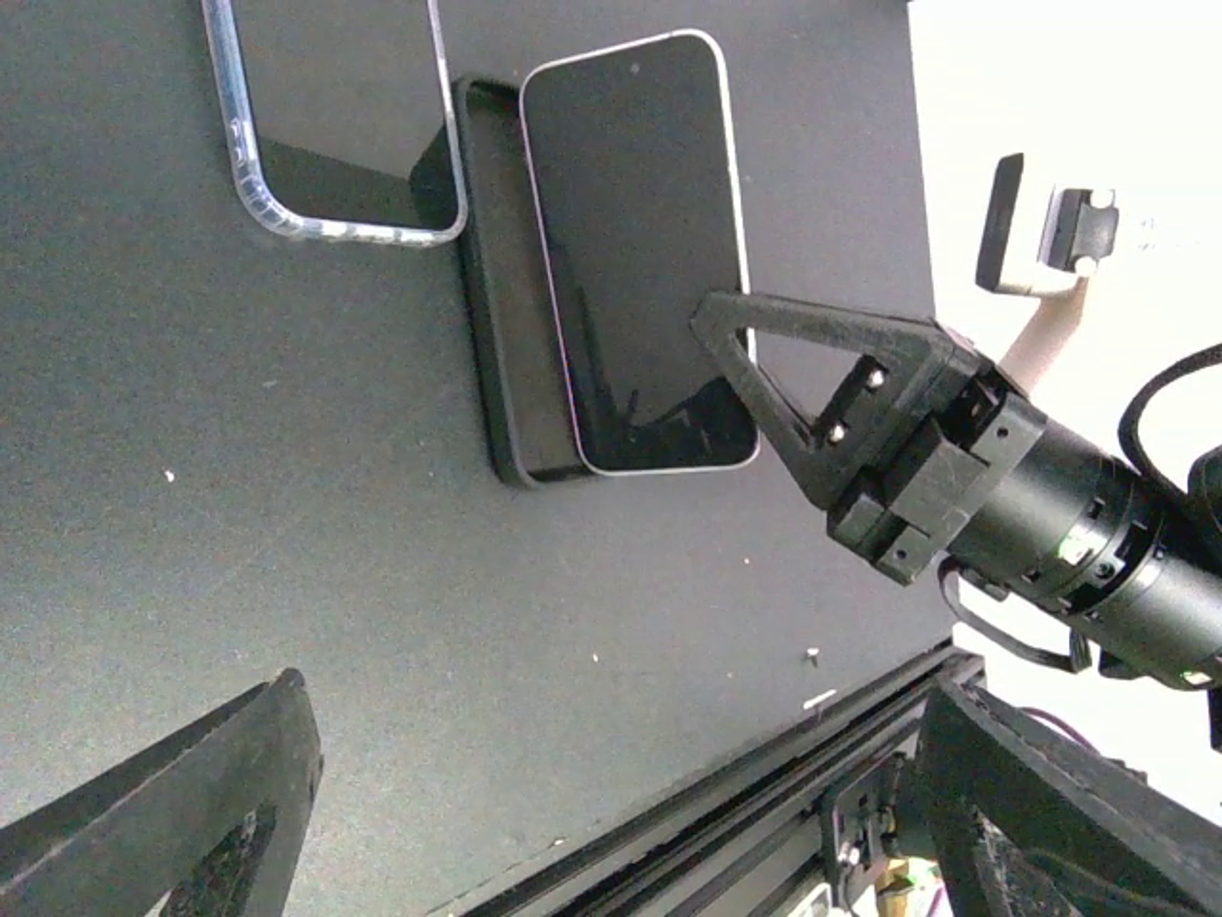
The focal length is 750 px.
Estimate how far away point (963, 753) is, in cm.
8.3
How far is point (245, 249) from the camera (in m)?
0.203
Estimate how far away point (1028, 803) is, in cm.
7.0
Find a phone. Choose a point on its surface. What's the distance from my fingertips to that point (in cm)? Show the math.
Where the fingertips would meet: at (617, 724), depth: about 9.6 cm
Phone: at (625, 125), depth: about 24.8 cm
Forward = object depth - fingertip depth = 24.8 - 9.6 = 15.2 cm
Right of the fingertips: about 0.4 cm
Down from the fingertips: about -14.6 cm
Distance = sqrt(forward^2 + right^2 + down^2) = sqrt(15.2^2 + 0.4^2 + (-14.6)^2) = 21.1 cm
